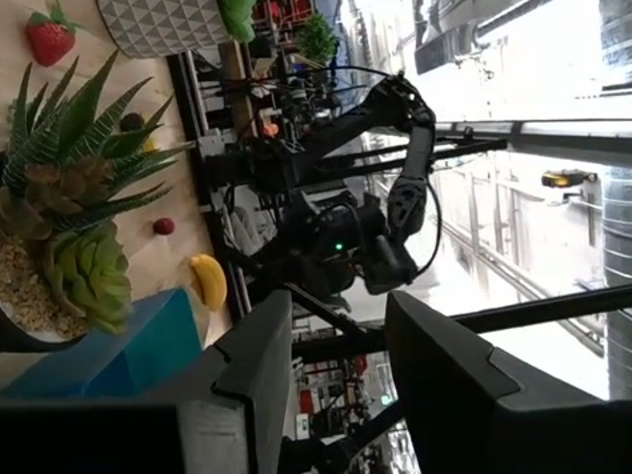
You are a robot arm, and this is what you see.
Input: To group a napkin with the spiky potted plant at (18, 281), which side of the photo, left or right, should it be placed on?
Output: left
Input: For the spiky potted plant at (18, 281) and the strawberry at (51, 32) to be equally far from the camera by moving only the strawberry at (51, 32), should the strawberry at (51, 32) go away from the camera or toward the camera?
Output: toward the camera
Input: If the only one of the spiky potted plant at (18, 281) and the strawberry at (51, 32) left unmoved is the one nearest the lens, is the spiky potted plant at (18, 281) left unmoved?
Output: yes
